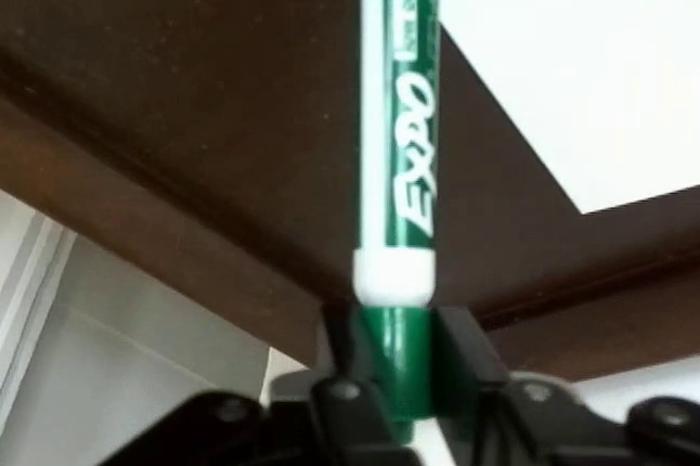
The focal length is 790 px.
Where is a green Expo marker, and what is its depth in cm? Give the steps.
Pixel: (398, 65)
Edges: (361, 155), (435, 156)
Apparent size = √((435 − 361)² + (156 − 155)²) = 74 px
True size ≈ 1.5 cm
Depth = focal length × true size / apparent size = 790 × 1.5 / 74 = 16.0 cm
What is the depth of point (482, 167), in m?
0.31
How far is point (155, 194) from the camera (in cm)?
35.2
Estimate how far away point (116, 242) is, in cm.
35.3
